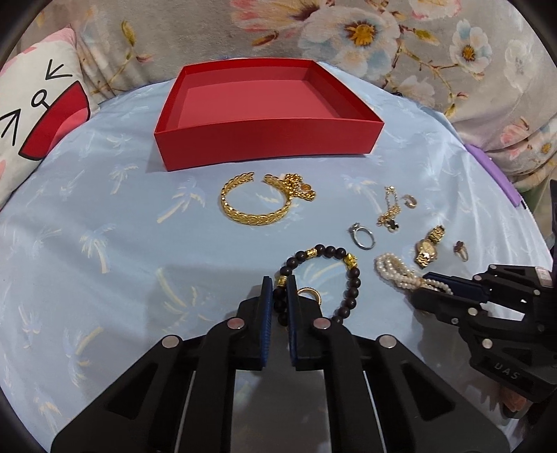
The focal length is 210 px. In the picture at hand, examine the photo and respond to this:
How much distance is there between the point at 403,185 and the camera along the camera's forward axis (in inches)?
8.77

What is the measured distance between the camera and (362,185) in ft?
0.688

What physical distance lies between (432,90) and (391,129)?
0.287m

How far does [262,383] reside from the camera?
9.3 cm

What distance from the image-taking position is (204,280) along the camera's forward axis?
0.423ft

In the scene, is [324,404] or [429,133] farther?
[429,133]

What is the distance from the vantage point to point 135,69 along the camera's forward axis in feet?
0.955

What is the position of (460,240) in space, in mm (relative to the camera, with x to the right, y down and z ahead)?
(208, 17, 179)

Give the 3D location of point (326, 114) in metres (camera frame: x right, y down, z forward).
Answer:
(0.071, -0.168, 0.286)

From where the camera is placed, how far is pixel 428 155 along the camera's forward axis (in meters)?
0.279

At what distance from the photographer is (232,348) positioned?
6.8cm

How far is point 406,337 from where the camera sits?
11.4 cm

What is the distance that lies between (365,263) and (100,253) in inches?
8.24

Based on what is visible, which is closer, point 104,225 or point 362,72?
point 104,225

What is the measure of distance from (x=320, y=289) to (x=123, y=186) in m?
0.206

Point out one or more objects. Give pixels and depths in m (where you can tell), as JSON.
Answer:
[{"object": "open red box", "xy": [268, 143], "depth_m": 0.197}, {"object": "small gold hoop", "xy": [310, 294]}, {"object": "black bead bracelet", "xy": [353, 279]}]

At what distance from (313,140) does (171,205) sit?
15.0 centimetres

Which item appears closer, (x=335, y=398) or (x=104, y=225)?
(x=335, y=398)
